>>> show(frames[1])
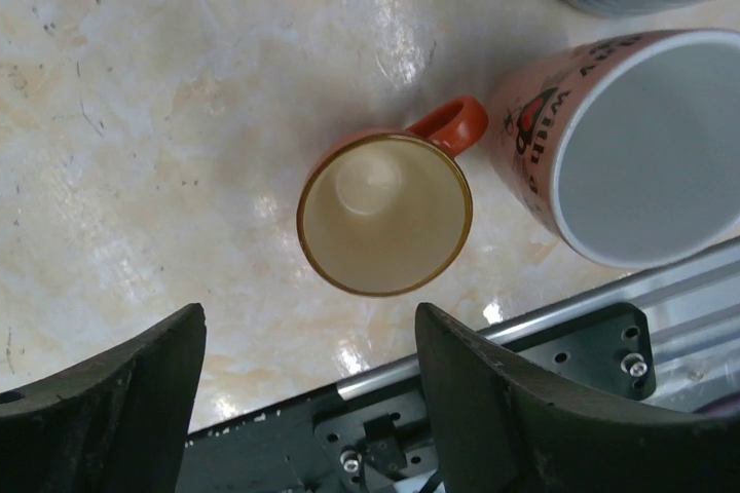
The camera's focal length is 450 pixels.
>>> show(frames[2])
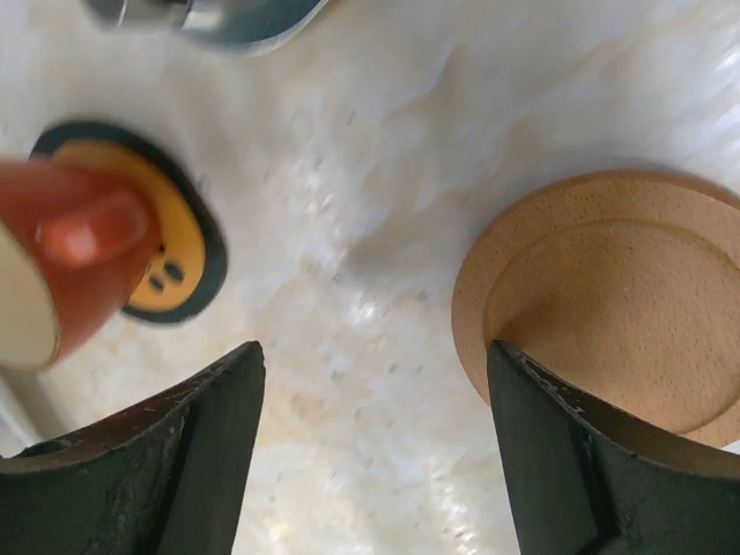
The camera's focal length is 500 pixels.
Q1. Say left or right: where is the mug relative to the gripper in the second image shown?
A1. Left.

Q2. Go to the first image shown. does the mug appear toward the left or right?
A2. Right.

